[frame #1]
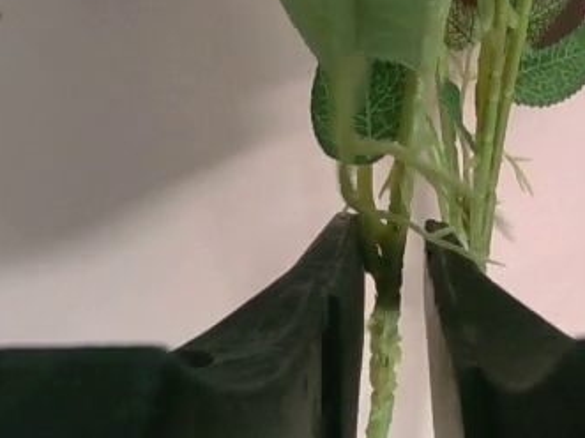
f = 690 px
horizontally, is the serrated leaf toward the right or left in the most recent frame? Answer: Right
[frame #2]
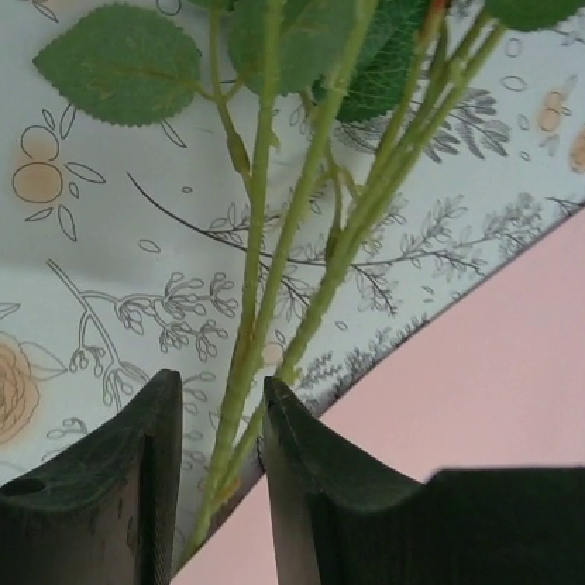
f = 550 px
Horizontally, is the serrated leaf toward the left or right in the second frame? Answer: Left
